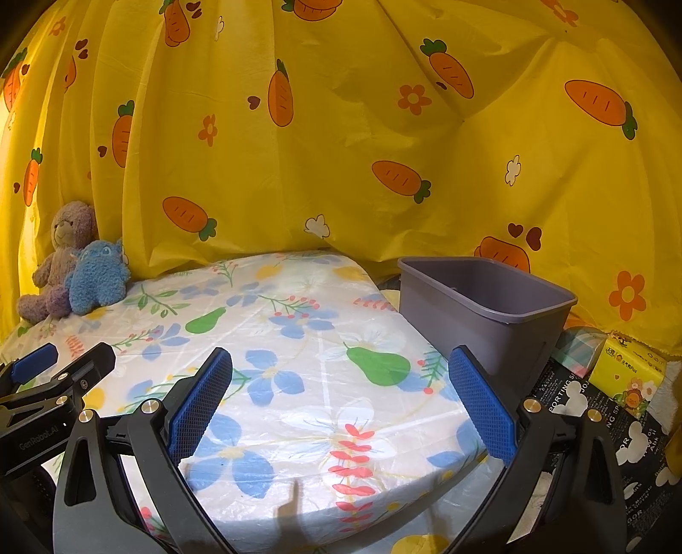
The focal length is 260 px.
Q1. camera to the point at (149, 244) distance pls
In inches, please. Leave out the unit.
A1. 20.3

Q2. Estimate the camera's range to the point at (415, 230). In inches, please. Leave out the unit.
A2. 27.2

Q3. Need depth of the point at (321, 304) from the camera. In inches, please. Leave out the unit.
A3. 17.2

